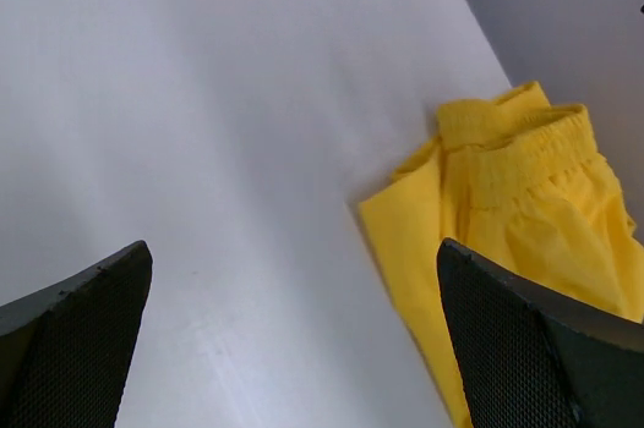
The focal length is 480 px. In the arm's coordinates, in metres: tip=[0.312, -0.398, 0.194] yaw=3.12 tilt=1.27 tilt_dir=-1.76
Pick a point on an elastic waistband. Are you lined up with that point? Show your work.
Elastic waistband: pixel (556, 140)
Spot straight below the gripper: (164, 309)
Gap right in the picture ≈ 0.297 m
Gap up in the picture ≈ 0.146 m
Picture right, in the arm's axes = (cos(yaw), sin(yaw)) = (cos(3.12), sin(3.12)) = (-1.000, 0.022)
Picture up, in the arm's axes = (-sin(yaw), cos(yaw)) = (-0.022, -1.000)
Move = gap right · picture right + gap up · picture up = 0.297 · (-1.000, 0.022) + 0.146 · (-0.022, -1.000) = (-0.300, -0.139) m
Target = tip + move = (0.312, -0.398) + (-0.300, -0.139) = (0.012, -0.537) m
Length of the move = √((-0.300)² + (-0.139)²) = 0.331 m
Lined up (within 0.02 m)? 0.331 ≥ 0.02, so no
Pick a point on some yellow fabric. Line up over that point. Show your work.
Yellow fabric: pixel (512, 180)
Spot straight below the gripper: (164, 309)
Gap right in the picture ≈ 0.260 m
Gap up in the picture ≈ 0.111 m
Picture right, in the arm's axes = (cos(yaw), sin(yaw)) = (cos(3.12), sin(3.12)) = (-1.000, 0.022)
Picture up, in the arm's axes = (-sin(yaw), cos(yaw)) = (-0.022, -1.000)
Move = gap right · picture right + gap up · picture up = 0.260 · (-1.000, 0.022) + 0.111 · (-0.022, -1.000) = (-0.262, -0.105) m
Target = tip + move = (0.312, -0.398) + (-0.262, -0.105) = (0.050, -0.503) m
Length of the move = √((-0.262)² + (-0.105)²) = 0.282 m
Lined up before moving (within 0.02 m)? 0.282 ≥ 0.02, so no
